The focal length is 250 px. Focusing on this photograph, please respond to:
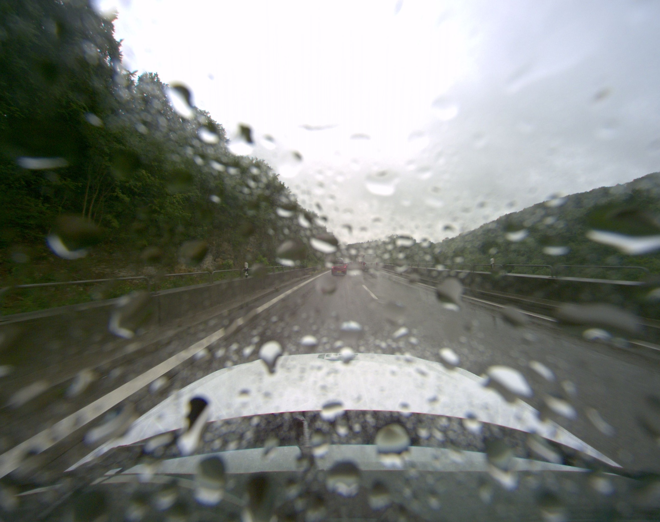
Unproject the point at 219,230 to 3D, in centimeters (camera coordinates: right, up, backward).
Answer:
(-1247, 313, -2669)

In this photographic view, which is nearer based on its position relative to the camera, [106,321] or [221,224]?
[106,321]

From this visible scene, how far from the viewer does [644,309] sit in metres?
5.55

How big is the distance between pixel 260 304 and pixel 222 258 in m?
19.8

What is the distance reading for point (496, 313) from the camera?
700cm

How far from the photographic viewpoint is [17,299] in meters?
12.0

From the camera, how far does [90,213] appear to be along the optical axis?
17.9 metres

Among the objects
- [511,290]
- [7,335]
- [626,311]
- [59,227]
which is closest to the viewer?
[7,335]

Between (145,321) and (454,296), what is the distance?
1033cm

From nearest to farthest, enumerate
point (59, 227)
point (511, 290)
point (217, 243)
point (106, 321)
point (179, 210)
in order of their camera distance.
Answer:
1. point (106, 321)
2. point (511, 290)
3. point (59, 227)
4. point (179, 210)
5. point (217, 243)

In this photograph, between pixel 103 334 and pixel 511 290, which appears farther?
pixel 511 290

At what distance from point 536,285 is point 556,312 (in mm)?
1835

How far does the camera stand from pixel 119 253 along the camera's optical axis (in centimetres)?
1885

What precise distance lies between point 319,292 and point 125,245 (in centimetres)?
1701

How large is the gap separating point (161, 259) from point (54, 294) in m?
9.56

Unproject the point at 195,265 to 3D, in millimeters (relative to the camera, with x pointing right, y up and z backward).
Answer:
(-12879, -591, -22903)

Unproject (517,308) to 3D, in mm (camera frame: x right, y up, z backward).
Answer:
(5574, -1478, -7545)

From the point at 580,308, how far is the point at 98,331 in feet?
35.6

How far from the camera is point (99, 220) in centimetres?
1996

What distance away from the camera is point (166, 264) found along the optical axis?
21054mm

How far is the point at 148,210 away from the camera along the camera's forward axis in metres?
21.9

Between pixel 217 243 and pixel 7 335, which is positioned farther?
pixel 217 243

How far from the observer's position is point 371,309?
303 inches
